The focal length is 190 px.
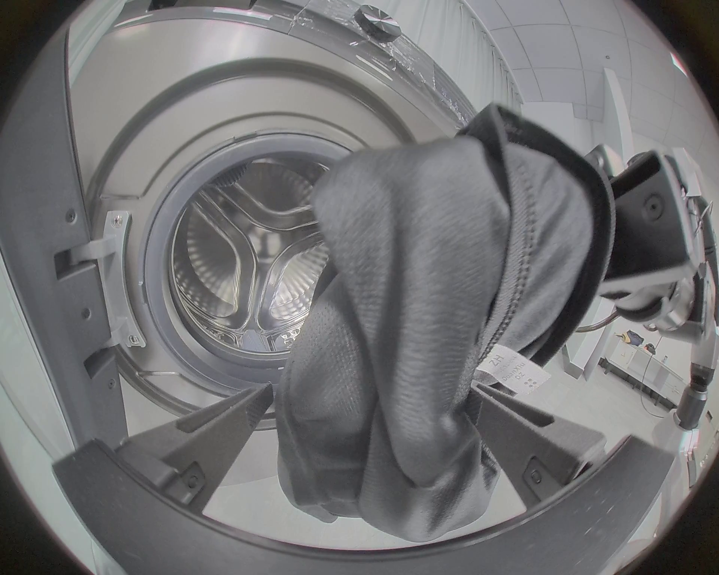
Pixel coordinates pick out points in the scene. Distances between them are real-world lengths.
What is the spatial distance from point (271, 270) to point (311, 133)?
0.360 m

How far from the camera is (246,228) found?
0.386m

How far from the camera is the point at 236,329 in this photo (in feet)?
1.487

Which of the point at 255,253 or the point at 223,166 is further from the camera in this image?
the point at 255,253

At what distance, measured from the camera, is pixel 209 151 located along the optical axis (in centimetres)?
11.3

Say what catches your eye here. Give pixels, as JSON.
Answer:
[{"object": "garment", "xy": [419, 300]}]

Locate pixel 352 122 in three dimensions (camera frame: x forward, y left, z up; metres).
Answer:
(0.169, 0.008, 0.175)

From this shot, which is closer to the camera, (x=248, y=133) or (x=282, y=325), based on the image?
(x=248, y=133)

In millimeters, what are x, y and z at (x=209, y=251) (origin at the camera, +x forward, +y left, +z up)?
(365, 333, 79)

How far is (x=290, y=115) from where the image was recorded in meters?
0.138

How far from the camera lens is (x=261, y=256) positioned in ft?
1.394

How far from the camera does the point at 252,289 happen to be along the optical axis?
44.3 cm

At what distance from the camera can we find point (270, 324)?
51.1cm

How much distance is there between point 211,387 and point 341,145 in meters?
0.306

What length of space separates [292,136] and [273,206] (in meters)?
0.294

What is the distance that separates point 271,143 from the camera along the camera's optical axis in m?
0.136

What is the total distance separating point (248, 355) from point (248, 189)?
339 millimetres

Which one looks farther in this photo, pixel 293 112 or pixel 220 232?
pixel 220 232
